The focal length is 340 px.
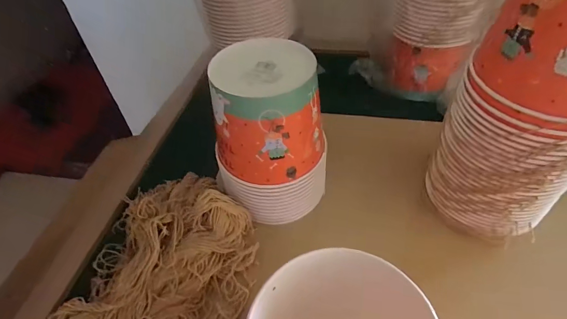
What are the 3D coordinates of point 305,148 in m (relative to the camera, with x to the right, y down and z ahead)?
(0.028, -0.014, 0.432)

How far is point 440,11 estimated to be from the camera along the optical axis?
0.552 metres

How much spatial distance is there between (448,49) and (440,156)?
25.3 cm

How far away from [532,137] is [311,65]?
0.798 ft

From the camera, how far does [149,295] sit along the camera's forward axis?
1.359 feet

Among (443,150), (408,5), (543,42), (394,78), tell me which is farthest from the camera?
(394,78)

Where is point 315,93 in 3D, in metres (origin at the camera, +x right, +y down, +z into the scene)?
(0.038, -0.079, 0.408)

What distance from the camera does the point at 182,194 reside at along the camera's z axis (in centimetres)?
50.4

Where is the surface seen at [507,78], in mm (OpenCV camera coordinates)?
(225, -81, 341)

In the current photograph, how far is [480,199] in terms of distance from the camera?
439 millimetres

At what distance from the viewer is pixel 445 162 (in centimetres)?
46.6

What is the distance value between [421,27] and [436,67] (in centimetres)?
8.7

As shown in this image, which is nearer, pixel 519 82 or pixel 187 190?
pixel 519 82

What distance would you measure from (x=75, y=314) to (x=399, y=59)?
2.178 feet

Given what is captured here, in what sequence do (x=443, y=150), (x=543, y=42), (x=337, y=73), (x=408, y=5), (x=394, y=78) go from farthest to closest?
(x=337, y=73), (x=394, y=78), (x=408, y=5), (x=443, y=150), (x=543, y=42)

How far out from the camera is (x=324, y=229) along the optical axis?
649mm

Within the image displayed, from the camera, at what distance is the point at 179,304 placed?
41.4 cm

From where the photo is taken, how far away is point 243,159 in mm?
437

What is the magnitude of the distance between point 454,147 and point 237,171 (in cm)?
28.6

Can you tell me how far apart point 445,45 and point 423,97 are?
11.0cm

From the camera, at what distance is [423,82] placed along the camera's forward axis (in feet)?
2.184

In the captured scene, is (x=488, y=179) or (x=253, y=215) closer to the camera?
(x=488, y=179)

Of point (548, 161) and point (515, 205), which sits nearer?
point (548, 161)
